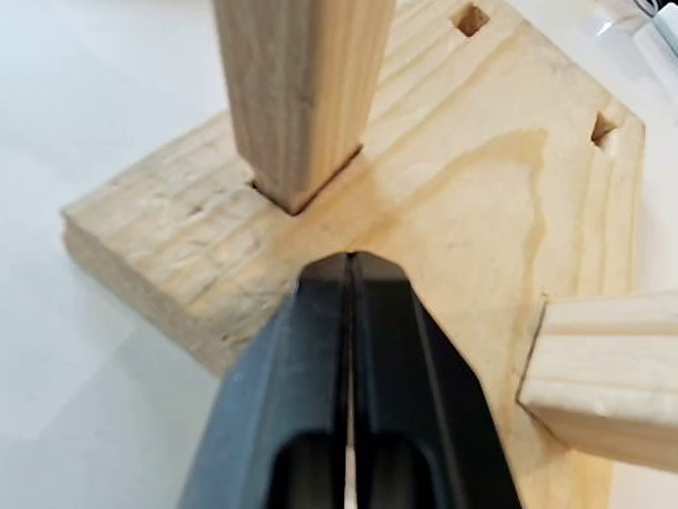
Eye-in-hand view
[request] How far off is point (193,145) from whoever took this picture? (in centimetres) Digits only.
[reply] 10.6
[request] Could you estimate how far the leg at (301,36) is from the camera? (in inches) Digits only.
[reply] 2.6
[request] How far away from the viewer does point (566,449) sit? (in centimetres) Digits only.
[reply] 10.7
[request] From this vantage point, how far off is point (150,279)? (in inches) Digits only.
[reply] 3.4
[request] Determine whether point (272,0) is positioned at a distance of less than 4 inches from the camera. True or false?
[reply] true
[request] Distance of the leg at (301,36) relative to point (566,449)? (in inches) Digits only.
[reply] 4.6
